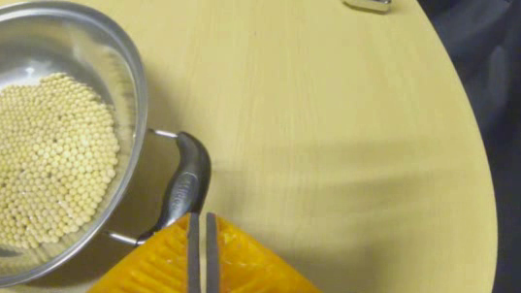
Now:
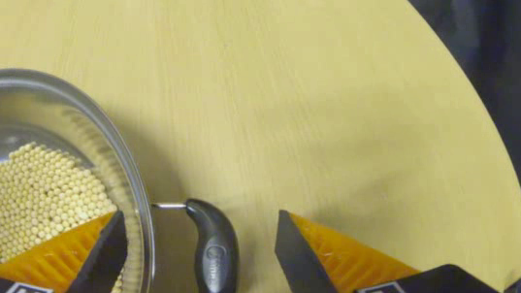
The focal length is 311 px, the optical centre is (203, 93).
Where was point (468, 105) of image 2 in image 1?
[464, 136]
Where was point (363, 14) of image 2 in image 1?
[391, 38]
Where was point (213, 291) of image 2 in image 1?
[172, 218]
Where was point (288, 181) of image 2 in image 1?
[273, 155]
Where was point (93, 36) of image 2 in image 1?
[142, 3]
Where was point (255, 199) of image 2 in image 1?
[242, 168]
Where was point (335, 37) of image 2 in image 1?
[355, 48]
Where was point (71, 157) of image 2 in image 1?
[93, 92]
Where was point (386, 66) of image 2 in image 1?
[395, 83]
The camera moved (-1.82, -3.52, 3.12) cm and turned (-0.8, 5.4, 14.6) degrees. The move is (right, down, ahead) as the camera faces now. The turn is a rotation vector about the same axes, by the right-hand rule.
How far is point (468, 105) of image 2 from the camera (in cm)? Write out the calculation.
In image 1: (464, 136)
Lens distortion: too large to triangulate
Estimated depth ≈ 24.6 cm
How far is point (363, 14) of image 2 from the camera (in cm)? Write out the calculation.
In image 1: (391, 38)
Lens distortion: too large to triangulate
Estimated depth ≈ 34.2 cm
